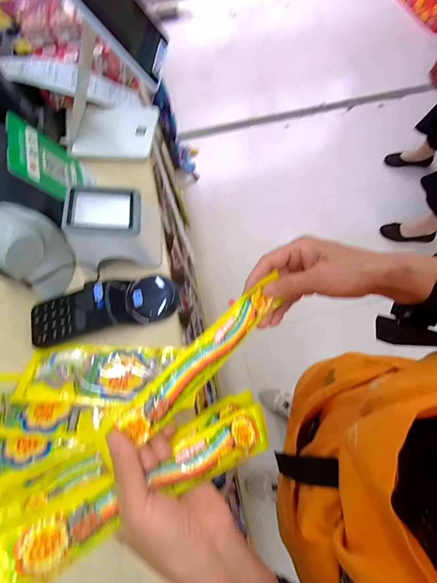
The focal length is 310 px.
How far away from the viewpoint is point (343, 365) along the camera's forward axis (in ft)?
1.679

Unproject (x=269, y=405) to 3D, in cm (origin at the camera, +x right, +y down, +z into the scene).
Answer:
(19.8, 44.1, 119.3)

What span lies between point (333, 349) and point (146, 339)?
116.9cm

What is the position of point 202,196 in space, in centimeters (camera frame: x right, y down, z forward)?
(-8.9, -52.7, 170.8)

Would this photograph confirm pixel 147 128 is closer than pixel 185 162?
Yes

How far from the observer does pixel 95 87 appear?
0.610m

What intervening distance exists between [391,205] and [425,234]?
1.088ft

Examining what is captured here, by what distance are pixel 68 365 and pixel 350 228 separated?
67.24 inches

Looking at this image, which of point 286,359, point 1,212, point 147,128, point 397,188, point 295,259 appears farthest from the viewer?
point 397,188

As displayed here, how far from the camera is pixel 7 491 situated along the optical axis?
1.209ft

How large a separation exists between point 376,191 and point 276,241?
1.956 feet

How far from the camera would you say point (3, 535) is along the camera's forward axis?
200mm

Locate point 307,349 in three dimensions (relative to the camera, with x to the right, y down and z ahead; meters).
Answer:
(0.420, 0.274, 1.450)

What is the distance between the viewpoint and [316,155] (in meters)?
1.755

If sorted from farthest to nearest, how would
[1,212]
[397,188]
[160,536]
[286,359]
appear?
[397,188]
[286,359]
[1,212]
[160,536]

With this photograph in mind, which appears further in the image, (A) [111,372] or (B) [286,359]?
(B) [286,359]

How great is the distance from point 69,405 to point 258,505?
0.932 meters

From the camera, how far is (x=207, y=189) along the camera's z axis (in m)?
1.765

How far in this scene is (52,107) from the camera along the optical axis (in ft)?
2.087

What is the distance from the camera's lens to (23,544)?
0.650 ft

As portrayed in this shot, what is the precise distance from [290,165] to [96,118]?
1.382 meters

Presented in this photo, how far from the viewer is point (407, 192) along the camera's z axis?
1.629 m

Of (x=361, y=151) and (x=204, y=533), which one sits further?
(x=361, y=151)
